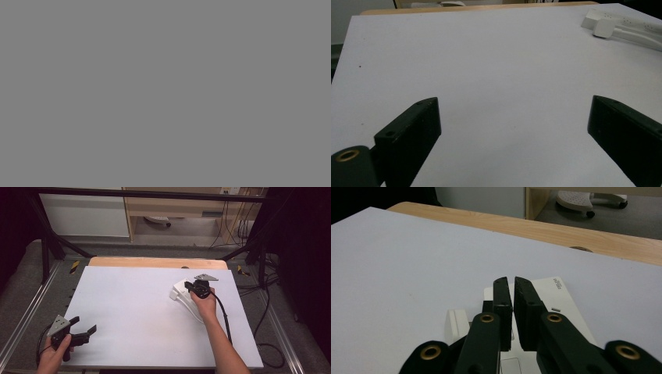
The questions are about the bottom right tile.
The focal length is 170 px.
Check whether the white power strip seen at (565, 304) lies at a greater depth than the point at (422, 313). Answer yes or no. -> No.
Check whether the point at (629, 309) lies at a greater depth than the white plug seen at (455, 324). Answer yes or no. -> Yes.
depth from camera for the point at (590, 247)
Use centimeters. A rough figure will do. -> Approximately 28 cm.
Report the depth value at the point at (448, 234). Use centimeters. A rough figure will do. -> Approximately 32 cm.
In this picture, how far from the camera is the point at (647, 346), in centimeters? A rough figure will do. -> Approximately 15 cm.
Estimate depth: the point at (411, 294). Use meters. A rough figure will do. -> Approximately 0.22 m.
